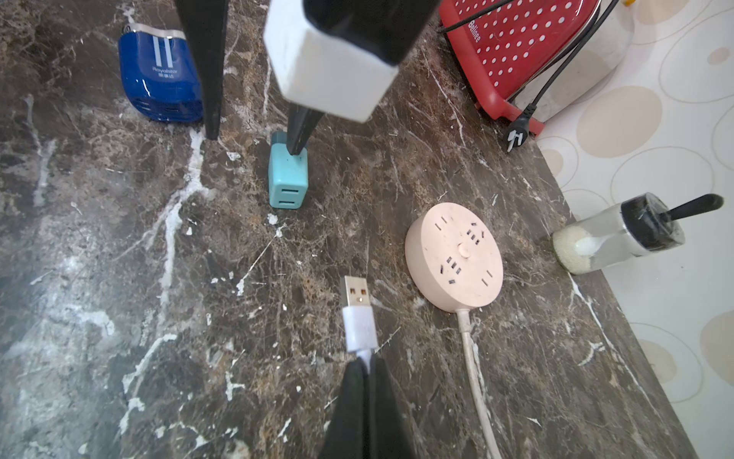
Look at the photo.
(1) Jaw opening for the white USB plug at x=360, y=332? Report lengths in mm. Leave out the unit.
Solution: 12
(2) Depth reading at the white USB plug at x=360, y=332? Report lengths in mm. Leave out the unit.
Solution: 100
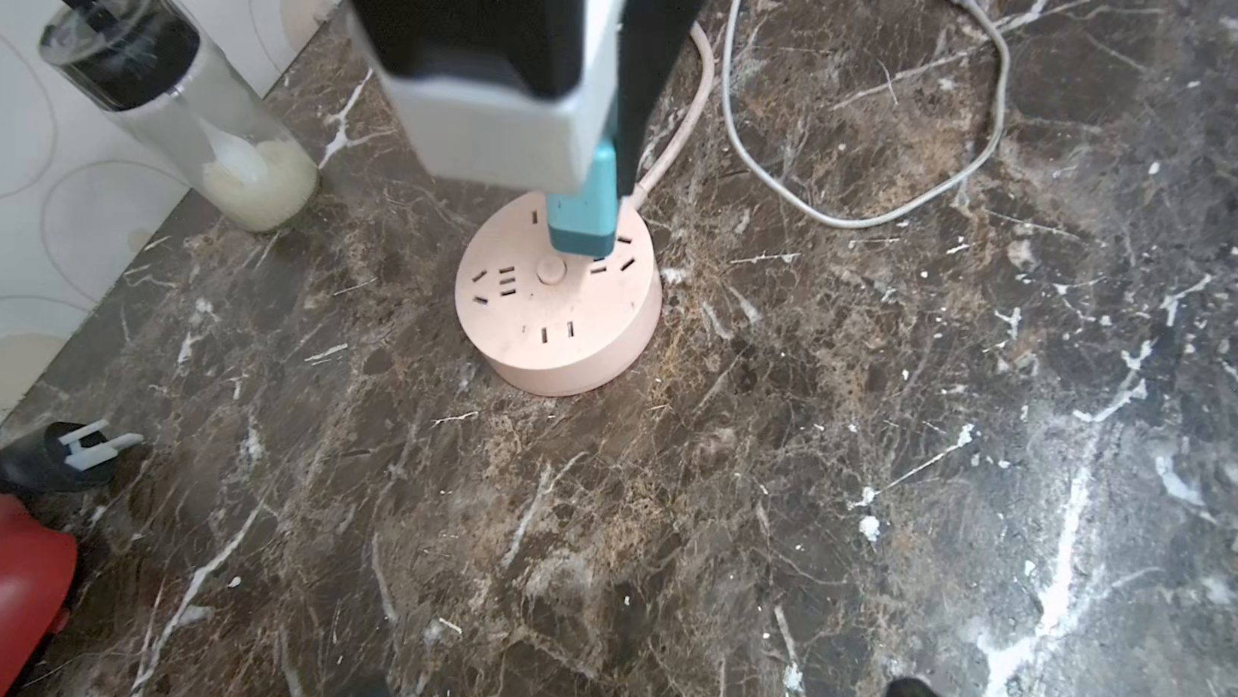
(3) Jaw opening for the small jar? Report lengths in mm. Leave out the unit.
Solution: 61
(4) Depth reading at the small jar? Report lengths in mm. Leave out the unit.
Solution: 254
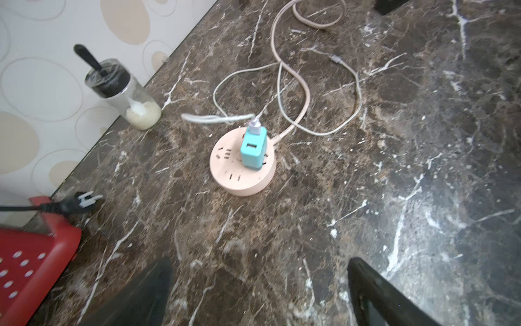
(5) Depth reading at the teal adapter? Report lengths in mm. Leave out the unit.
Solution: 223
